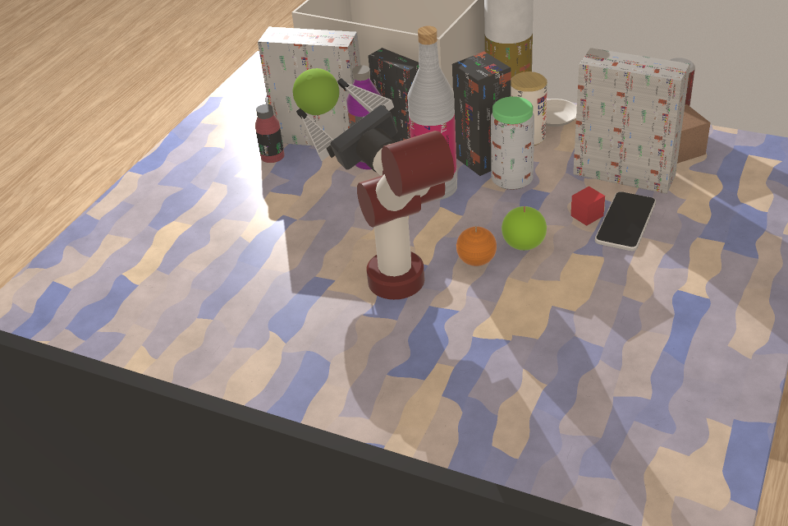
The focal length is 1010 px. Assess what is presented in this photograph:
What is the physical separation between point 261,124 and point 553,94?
849mm

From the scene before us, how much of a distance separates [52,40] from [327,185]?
106.32 inches

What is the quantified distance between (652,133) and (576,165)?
0.507ft

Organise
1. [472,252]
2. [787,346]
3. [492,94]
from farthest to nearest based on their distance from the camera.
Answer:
[492,94]
[472,252]
[787,346]

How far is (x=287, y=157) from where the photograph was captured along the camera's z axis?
1.878 m

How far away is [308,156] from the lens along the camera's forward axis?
1.876m

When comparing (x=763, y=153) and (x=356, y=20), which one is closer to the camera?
(x=763, y=153)

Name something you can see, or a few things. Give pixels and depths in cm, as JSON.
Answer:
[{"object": "box", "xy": [476, 107], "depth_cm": 170.4}, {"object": "bowl", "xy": [560, 112], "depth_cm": 192.5}]

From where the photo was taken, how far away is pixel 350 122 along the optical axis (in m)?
1.781

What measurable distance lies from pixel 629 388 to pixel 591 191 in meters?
0.403

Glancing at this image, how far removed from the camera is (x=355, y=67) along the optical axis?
1740mm

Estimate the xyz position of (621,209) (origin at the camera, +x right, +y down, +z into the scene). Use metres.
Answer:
(0.377, -0.089, 1.676)

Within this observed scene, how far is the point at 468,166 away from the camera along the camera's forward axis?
1810 mm

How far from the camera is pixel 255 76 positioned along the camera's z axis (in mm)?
2120

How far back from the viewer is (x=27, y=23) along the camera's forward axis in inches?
165.65

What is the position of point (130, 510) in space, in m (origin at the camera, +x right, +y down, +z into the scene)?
(-0.361, 0.339, 1.388)

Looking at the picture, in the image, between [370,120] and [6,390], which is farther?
[370,120]

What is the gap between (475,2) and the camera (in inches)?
71.86
